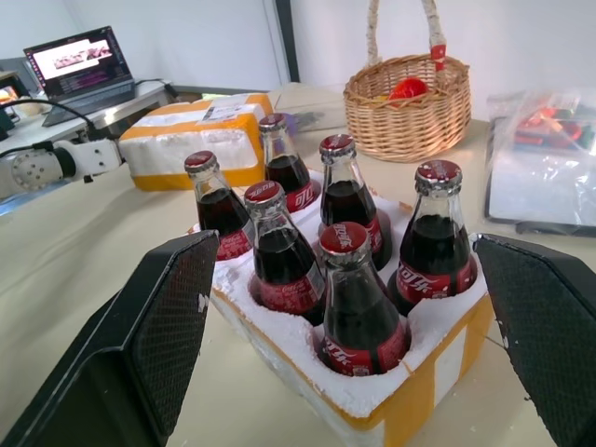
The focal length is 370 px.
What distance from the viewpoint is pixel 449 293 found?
238 millimetres

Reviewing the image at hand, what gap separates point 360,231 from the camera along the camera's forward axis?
18.5 cm

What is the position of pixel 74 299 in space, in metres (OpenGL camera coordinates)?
(-0.279, -0.098, -0.463)

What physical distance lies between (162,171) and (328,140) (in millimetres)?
415

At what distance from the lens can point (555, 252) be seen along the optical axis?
0.077 m

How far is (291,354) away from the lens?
0.229 m

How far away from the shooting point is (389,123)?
518 mm

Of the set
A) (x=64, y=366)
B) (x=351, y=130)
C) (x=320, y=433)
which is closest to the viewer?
(x=64, y=366)

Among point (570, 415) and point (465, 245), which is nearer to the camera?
point (570, 415)

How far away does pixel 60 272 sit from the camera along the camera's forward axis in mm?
515

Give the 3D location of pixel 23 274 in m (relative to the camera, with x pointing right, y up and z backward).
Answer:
(-0.396, -0.076, -0.534)

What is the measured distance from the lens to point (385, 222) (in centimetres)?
31.3

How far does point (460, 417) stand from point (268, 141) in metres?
0.270

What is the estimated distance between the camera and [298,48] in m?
1.121

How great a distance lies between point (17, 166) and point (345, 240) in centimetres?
48.4

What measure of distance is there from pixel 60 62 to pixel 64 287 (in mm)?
1348

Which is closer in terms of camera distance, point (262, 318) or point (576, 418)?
point (576, 418)

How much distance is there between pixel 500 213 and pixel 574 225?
6.7 centimetres

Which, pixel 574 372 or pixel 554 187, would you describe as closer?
pixel 574 372

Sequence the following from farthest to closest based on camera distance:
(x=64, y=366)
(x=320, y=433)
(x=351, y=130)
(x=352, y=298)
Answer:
(x=351, y=130), (x=320, y=433), (x=352, y=298), (x=64, y=366)

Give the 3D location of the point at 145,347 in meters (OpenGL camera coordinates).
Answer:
(-0.025, -0.021, -0.061)

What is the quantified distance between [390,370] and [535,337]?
143mm

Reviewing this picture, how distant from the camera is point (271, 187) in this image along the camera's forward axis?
0.239m
